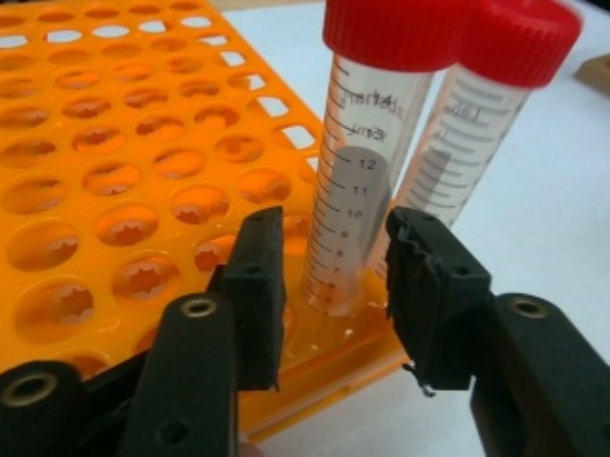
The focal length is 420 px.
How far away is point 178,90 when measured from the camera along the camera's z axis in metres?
0.178

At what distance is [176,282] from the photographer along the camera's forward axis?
113 mm

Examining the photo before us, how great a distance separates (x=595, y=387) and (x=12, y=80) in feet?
0.695

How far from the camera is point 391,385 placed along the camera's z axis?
149 mm

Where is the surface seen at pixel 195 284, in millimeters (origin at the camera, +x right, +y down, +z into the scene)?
(-30, 15, 112)

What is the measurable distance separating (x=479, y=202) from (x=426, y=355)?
16.8 cm

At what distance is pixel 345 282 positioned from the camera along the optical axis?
90 mm

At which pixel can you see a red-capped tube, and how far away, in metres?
(363, 162), 0.067 metres

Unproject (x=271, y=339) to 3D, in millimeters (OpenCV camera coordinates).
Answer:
(-6, 20, 74)

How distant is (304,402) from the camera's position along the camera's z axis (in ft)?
0.332

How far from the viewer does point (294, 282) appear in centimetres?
10.3

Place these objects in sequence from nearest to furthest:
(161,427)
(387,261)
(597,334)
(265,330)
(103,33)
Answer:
(161,427) → (265,330) → (387,261) → (597,334) → (103,33)

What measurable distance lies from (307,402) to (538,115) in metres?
0.285

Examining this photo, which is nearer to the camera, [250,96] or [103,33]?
[250,96]

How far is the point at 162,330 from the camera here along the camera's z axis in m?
0.064

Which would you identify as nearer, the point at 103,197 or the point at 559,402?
the point at 559,402

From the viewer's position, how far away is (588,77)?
1.104 feet

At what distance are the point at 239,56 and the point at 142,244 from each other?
0.425 ft
